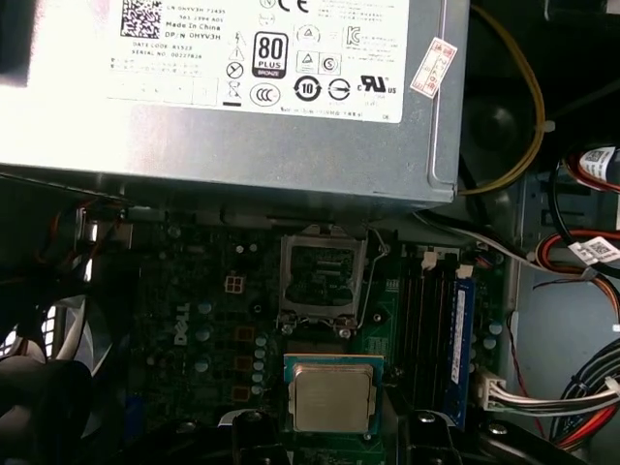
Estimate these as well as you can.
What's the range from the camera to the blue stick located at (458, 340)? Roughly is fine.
0.22 m

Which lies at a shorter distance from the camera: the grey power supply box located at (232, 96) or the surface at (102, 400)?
The grey power supply box located at (232, 96)

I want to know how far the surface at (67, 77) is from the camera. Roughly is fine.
0.10 m

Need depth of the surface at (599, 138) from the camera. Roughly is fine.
0.19 m

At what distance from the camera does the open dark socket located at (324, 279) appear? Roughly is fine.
0.24 m

